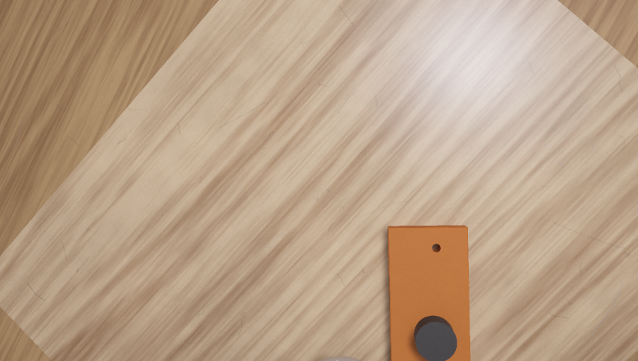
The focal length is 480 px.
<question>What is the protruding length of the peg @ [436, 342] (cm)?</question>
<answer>1.3</answer>
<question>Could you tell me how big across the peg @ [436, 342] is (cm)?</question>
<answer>2.4</answer>
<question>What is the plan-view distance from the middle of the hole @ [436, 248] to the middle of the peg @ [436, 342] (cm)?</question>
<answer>5.4</answer>
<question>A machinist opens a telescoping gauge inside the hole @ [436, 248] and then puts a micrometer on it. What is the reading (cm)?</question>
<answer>0.5</answer>
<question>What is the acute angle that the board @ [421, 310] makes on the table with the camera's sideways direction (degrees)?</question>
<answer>89</answer>
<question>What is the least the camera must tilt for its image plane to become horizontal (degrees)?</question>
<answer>7</answer>
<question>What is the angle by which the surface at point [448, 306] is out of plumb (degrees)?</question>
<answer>90</answer>
